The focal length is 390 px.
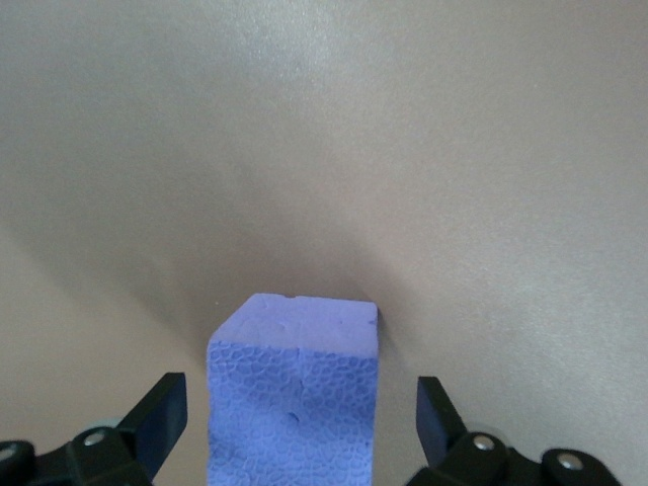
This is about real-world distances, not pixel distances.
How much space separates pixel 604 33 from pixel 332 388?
0.174 metres

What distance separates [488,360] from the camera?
0.180 meters

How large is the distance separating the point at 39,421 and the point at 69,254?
97 mm

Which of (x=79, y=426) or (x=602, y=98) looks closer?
(x=602, y=98)

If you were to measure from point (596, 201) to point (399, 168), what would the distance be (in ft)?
0.278

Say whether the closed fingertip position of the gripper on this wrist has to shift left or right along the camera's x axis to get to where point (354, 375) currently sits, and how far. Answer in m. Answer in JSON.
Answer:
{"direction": "right", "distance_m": 0.019}

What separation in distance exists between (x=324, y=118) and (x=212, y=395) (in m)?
0.121

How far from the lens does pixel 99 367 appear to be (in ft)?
0.671

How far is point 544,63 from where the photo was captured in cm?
16.1

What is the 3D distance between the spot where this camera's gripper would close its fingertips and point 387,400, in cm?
4.8

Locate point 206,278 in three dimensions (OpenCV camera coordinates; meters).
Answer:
(-0.059, 0.015, 0.191)

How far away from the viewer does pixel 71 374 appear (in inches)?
8.15

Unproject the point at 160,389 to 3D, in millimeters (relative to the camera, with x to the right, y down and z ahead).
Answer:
(-57, 49, 134)

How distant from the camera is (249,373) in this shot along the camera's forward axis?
12.7cm

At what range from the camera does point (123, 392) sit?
0.205 m

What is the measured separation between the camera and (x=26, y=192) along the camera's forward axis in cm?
19.6

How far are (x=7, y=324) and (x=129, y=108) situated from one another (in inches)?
5.26

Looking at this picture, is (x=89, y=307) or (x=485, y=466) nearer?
(x=485, y=466)

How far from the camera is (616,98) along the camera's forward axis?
6.29 inches

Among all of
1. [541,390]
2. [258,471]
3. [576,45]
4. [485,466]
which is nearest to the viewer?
[485,466]

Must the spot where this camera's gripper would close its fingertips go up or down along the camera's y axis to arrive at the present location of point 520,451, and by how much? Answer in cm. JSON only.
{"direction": "down", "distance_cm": 3.4}

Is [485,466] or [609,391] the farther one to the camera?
[609,391]

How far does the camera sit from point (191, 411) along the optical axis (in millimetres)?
201

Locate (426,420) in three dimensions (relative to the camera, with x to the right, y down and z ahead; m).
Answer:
(0.034, 0.060, 0.134)

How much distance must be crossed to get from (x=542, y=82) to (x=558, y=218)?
5.7 centimetres

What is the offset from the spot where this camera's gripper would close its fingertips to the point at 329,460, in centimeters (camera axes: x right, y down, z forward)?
(1.1, 0.7, -3.7)

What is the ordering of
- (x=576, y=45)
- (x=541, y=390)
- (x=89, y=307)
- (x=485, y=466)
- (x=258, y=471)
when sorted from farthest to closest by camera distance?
1. (x=89, y=307)
2. (x=541, y=390)
3. (x=576, y=45)
4. (x=258, y=471)
5. (x=485, y=466)
